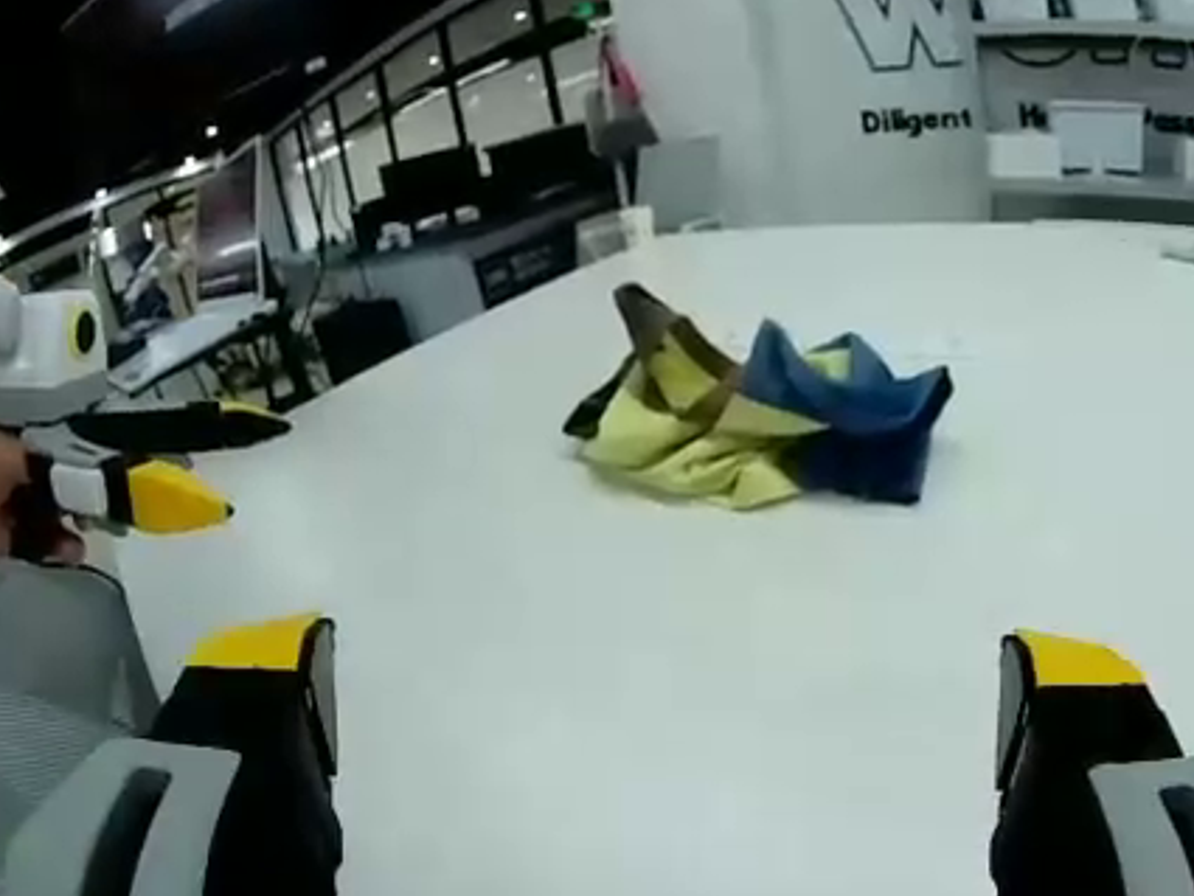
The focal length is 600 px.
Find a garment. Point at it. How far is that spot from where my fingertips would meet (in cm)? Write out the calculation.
Where the fingertips would meet: at (705, 606), depth ≈ 12.8 cm
Garment: at (689, 425), depth ≈ 37.6 cm
Ahead = object depth - fingertip depth = 37.6 - 12.8 = 24.8 cm
Right of the fingertips ≈ 1.0 cm
Down from the fingertips ≈ -1.6 cm
Distance = √(ahead² + right² + down²) = √(24.8² + 1.0² + (-1.6)²) = 24.9 cm
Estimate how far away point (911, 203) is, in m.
2.510
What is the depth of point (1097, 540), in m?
0.237
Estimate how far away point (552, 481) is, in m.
0.413
